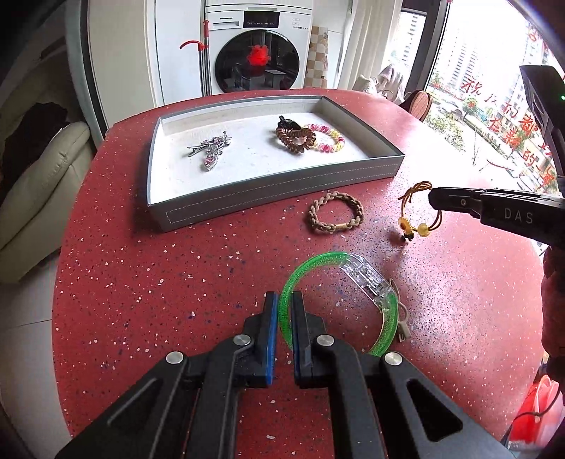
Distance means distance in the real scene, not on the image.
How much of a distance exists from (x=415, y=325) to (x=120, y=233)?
290 mm

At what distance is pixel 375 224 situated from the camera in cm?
20.7

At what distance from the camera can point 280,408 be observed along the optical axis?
11.1 cm

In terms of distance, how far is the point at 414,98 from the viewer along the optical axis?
2.144ft

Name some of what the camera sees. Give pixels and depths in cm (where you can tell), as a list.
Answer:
- braided beige bracelet (335, 217)
- silver hair clip (210, 150): 24.1 cm
- washing machine (258, 46)
- pink-yellow spiral tie (327, 138)
- sofa (39, 191)
- small beige clip (404, 331): 13.8 cm

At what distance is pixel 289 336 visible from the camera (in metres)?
0.11

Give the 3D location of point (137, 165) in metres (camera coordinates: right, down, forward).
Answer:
(-0.207, -0.108, 0.242)

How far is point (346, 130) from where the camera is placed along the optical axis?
1.030 ft

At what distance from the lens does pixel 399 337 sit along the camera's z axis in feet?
0.46

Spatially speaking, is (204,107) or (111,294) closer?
(111,294)

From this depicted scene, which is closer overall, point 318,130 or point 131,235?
point 131,235

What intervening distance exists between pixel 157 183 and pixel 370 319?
9.19 inches

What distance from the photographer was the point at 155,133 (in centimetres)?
22.4

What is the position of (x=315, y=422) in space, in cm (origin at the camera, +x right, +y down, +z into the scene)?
(2.0, 11.9, 10.6)

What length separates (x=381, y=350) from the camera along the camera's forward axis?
10.9cm

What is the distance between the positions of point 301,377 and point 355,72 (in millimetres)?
1432

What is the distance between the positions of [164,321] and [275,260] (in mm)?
101

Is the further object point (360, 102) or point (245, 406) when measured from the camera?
point (360, 102)
